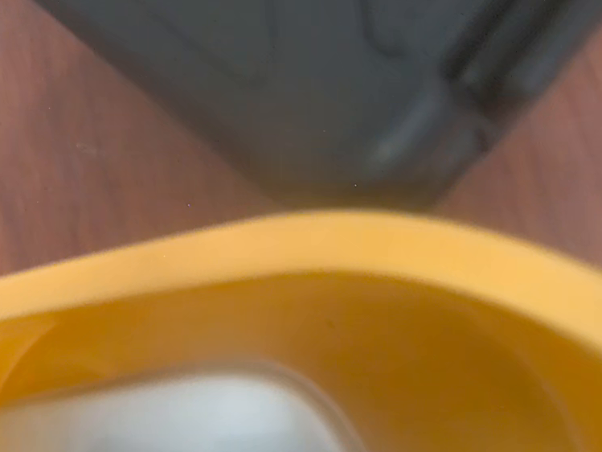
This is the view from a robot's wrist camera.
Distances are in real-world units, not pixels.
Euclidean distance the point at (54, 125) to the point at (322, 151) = 10.7 cm
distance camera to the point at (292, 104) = 6.6 cm
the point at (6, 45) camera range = 14.5 cm
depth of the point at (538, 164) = 12.1 cm
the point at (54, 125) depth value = 14.3 cm
